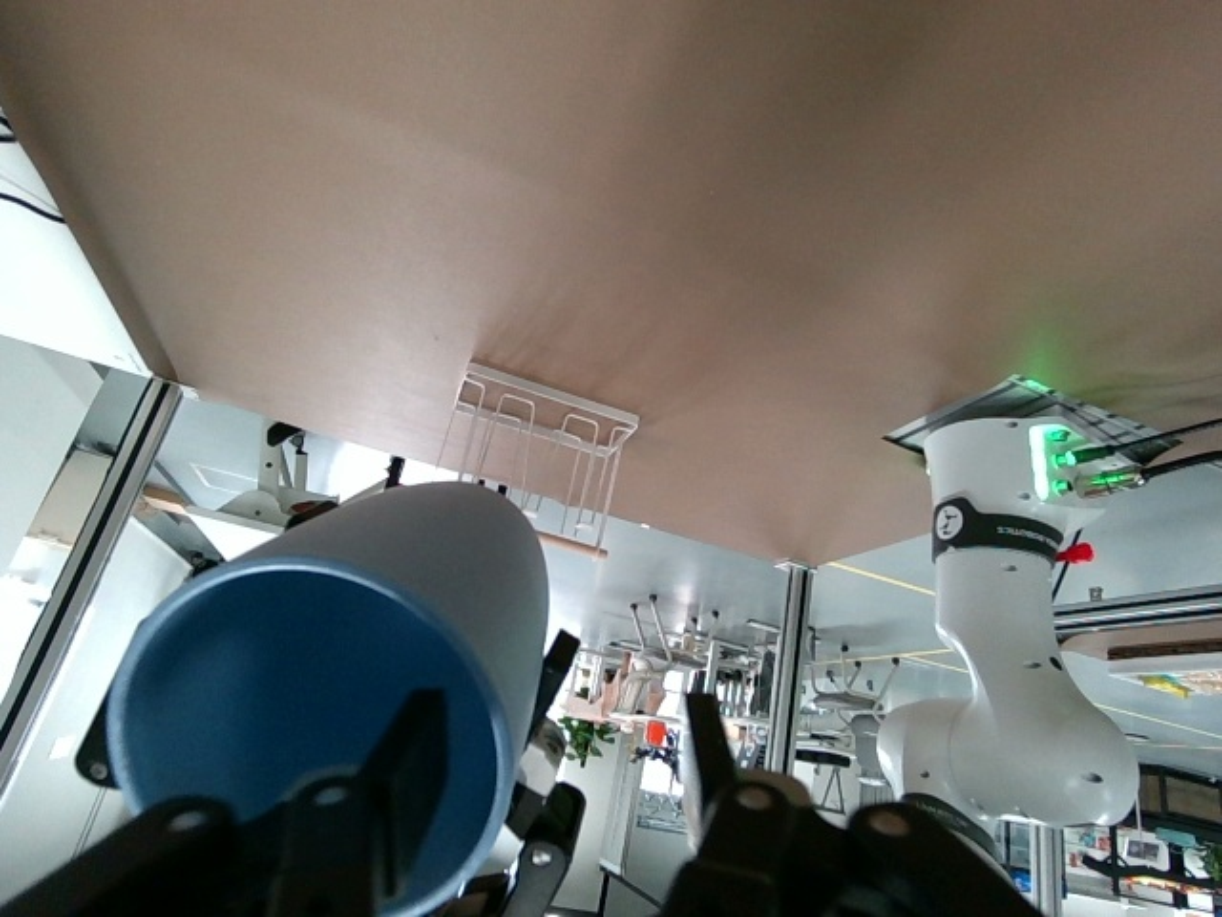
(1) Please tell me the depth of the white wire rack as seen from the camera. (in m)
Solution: 1.123 meters
